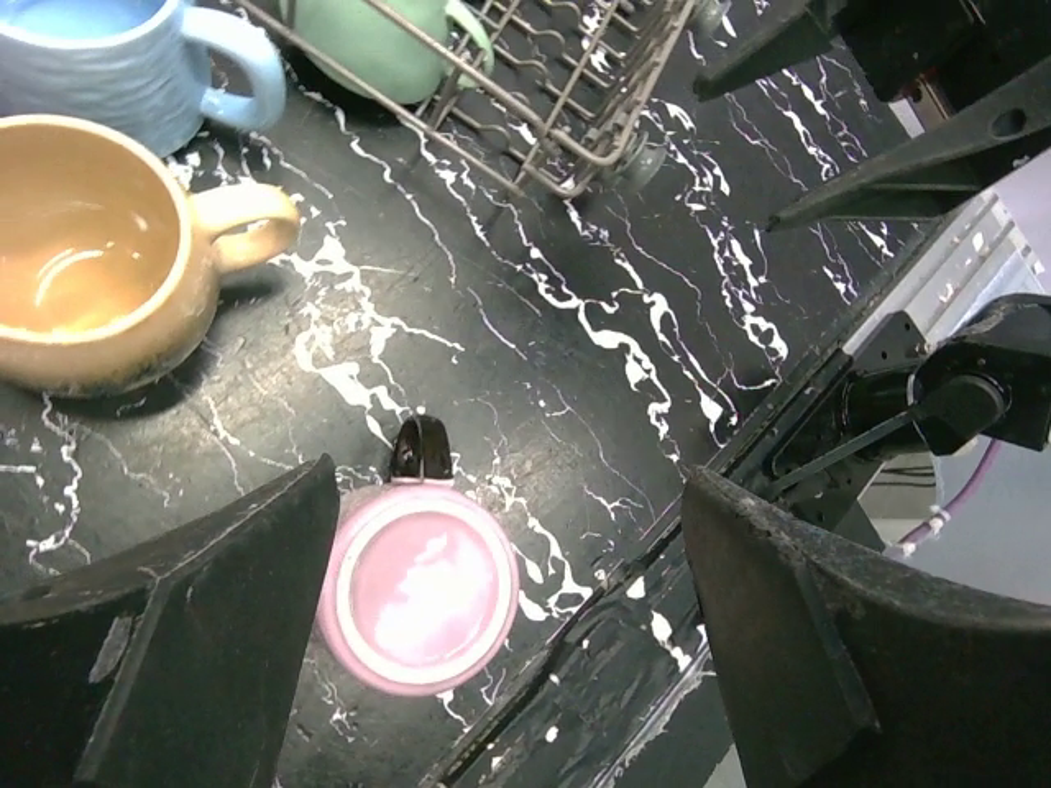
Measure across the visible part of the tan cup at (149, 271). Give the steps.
True size: about 8.9 cm
Endpoints: (149, 151), (149, 381)
Size in pixels = 381 - 151 = 230 px
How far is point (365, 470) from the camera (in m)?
0.335
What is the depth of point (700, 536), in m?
0.133
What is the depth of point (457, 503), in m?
0.264
